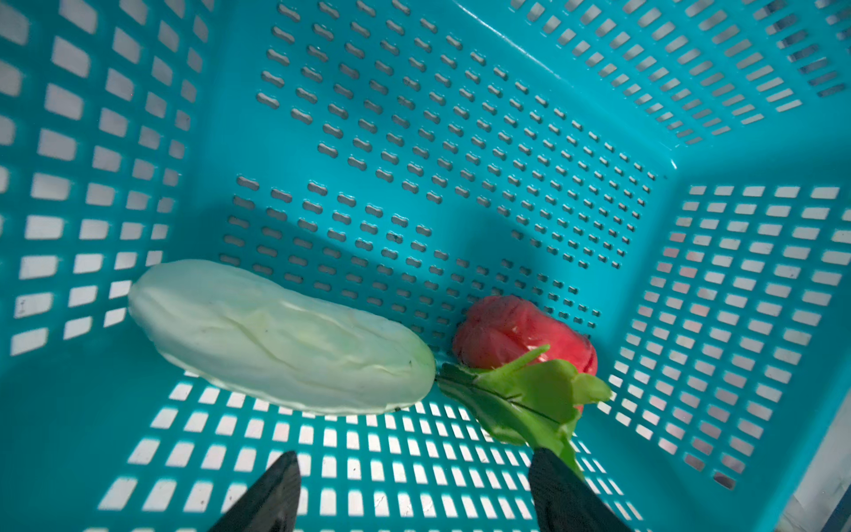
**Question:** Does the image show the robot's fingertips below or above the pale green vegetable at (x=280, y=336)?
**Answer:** Below

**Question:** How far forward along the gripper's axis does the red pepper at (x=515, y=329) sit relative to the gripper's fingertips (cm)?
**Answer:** 7.1 cm

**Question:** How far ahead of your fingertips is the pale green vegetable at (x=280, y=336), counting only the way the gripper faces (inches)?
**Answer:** 1.5 in

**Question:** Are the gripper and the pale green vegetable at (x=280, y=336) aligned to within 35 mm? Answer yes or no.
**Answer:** No

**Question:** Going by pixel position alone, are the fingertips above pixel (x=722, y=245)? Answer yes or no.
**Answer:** No

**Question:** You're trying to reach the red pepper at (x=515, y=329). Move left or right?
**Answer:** Right

